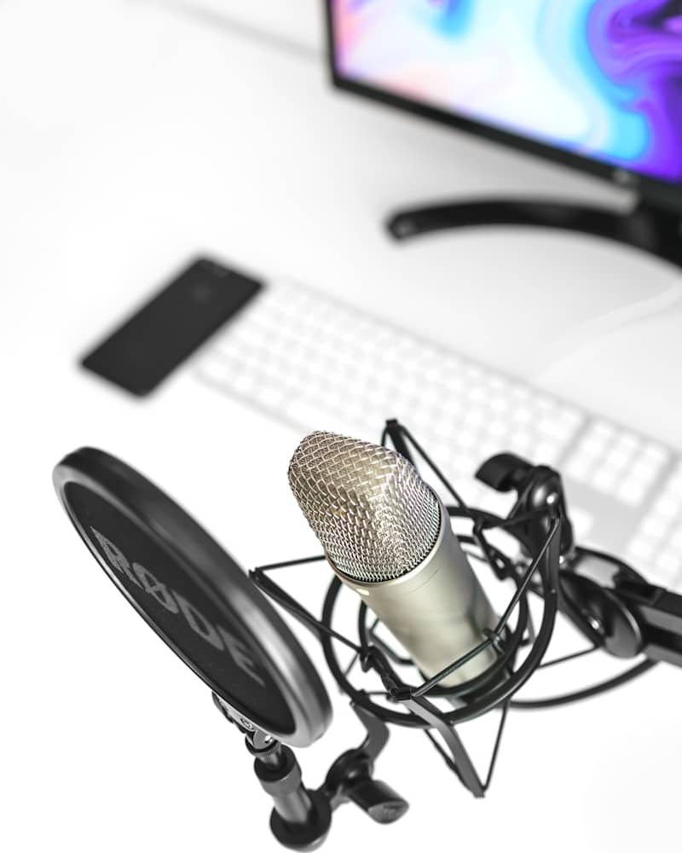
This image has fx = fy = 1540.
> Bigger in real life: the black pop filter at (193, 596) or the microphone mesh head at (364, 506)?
The black pop filter
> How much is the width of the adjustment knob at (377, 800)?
0.018 m
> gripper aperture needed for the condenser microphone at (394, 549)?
0.051 m
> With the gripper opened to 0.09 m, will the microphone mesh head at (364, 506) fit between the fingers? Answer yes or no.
Yes
